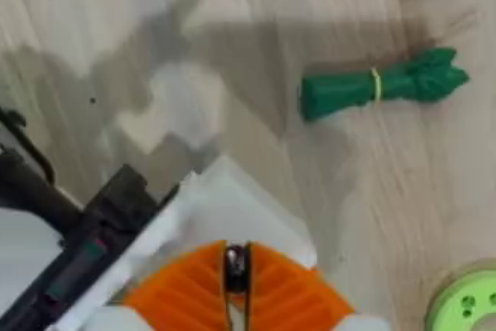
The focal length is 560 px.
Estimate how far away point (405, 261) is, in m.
0.402
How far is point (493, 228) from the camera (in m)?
0.394
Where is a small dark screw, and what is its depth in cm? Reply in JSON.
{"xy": [232, 269], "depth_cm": 16.8}
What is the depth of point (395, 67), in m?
0.351
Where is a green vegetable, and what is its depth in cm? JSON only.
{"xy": [387, 85], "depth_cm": 34.4}
